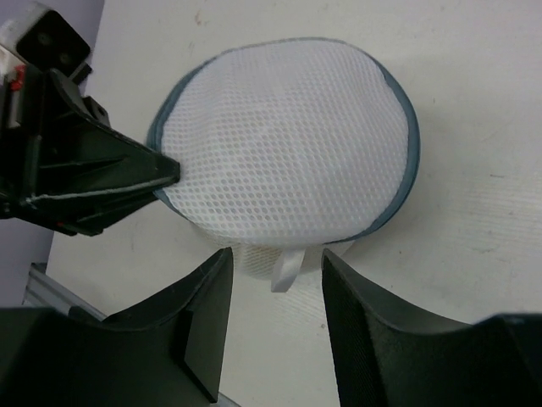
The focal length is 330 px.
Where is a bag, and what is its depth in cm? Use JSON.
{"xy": [288, 136], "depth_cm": 19.1}
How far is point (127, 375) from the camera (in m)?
0.055
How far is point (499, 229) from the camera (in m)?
0.244
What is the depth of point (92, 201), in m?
0.189
